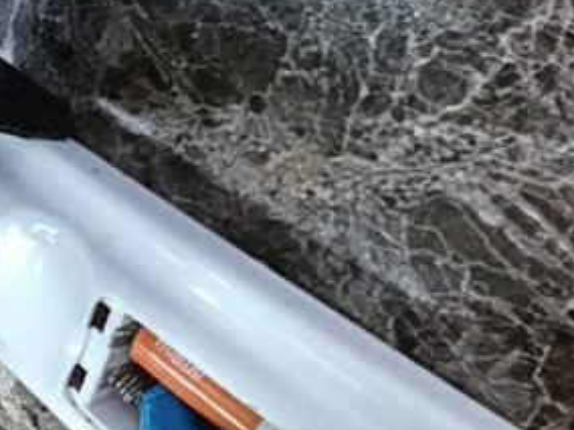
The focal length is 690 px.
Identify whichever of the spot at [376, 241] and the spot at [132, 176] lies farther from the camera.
spot at [132, 176]

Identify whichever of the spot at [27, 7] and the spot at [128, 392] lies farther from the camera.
spot at [27, 7]

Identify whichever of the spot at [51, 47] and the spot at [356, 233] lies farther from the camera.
spot at [51, 47]

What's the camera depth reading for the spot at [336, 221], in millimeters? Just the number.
114

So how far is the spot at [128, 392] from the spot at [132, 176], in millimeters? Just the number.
43

